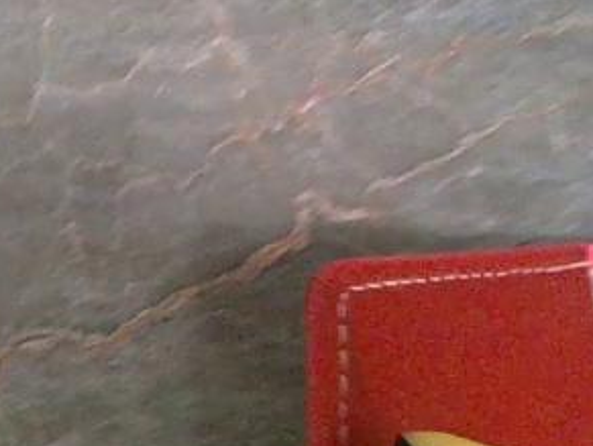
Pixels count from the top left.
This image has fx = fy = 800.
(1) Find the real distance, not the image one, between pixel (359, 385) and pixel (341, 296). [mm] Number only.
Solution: 13
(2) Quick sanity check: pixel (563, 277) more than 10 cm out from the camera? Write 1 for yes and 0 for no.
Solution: 1
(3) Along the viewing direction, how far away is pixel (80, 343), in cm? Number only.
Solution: 12.1
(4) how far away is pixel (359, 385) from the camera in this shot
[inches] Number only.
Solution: 4.6
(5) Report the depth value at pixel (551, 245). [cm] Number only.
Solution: 14.5
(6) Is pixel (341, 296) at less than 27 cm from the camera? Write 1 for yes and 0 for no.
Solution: 1
